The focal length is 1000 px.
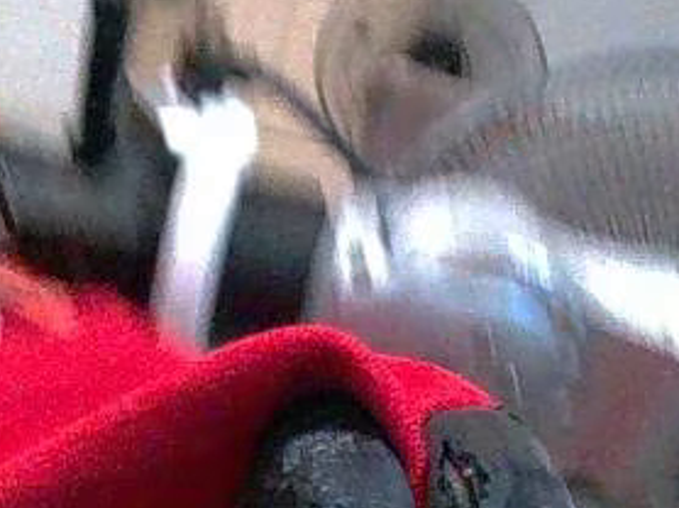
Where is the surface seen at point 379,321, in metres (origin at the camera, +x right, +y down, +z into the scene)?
(0.010, 0.016, 0.236)

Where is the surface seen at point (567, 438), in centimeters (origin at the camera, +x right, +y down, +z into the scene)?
(5.7, 4.6, 24.5)

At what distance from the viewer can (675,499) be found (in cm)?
24.7

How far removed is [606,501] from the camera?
0.832 ft

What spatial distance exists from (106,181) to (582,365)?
0.123 meters

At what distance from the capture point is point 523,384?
0.777 feet

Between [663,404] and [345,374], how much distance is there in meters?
0.175

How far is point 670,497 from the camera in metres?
0.247

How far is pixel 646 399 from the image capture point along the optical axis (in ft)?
0.790

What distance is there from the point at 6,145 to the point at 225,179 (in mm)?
54

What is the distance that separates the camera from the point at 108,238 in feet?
0.785

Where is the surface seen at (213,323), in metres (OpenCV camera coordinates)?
(-0.030, 0.017, 0.239)

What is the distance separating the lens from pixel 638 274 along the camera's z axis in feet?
0.811

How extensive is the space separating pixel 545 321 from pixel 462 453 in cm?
16.5

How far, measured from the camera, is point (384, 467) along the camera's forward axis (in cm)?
7.5

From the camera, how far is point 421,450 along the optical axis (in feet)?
0.260

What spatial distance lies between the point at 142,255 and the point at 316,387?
0.160 m
